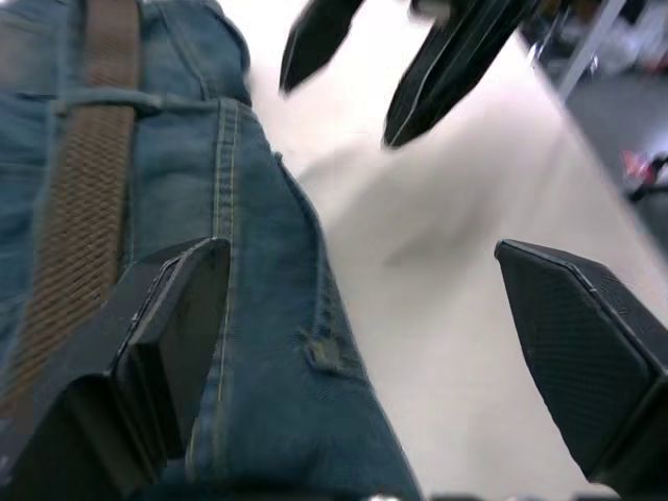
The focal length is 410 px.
Query: camera to the spot at pixel column 132, row 207 longer than camera to the spot at pixel column 210, row 128?
Result: No
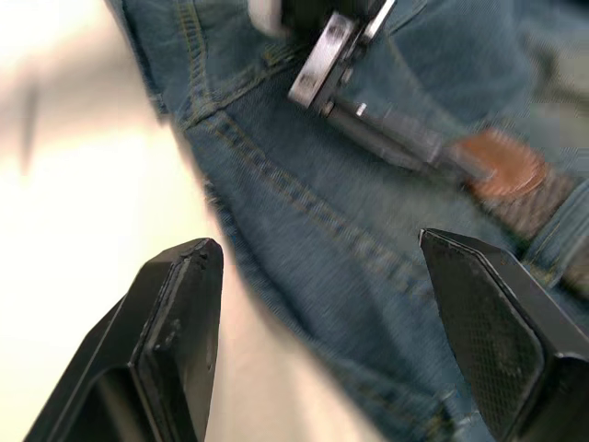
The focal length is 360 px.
Query: camera to the spot at pixel column 492, row 354 longer than camera to the spot at pixel column 252, row 49?
Result: No
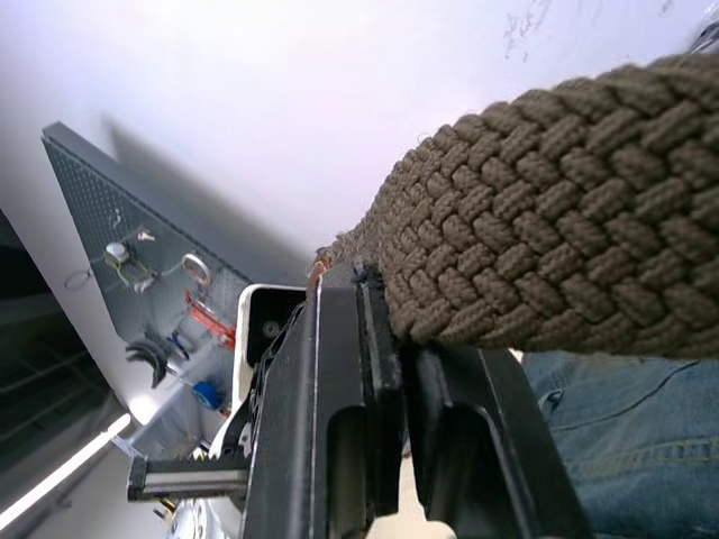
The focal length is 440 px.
Query: camera to the spot at pixel column 401, row 166 longer than camera to the spot at pixel column 642, row 158?
Result: Yes
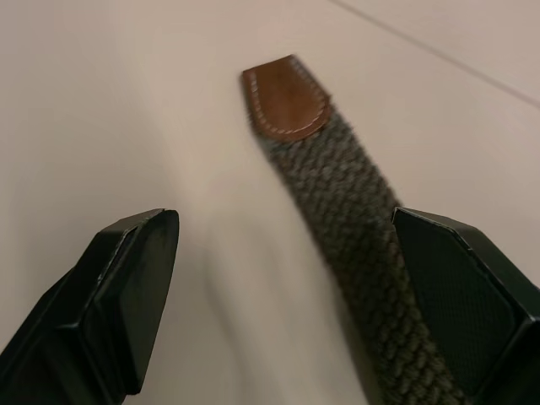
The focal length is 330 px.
Query: camera to the spot at pixel column 82, row 274 longer than camera to the spot at pixel column 382, row 229?
Result: No
